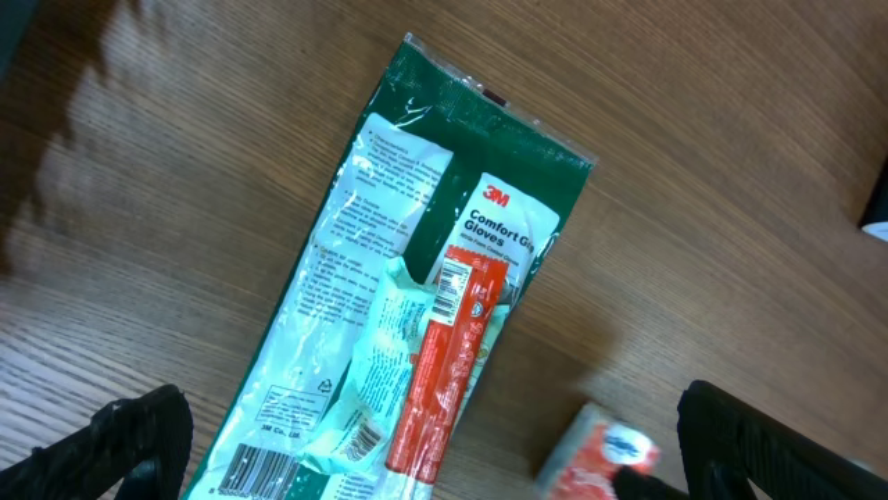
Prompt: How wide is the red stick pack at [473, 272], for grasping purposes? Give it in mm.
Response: 27mm

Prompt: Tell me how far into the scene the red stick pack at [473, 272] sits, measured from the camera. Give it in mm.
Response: 229mm

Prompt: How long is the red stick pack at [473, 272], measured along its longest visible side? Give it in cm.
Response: 11.9cm

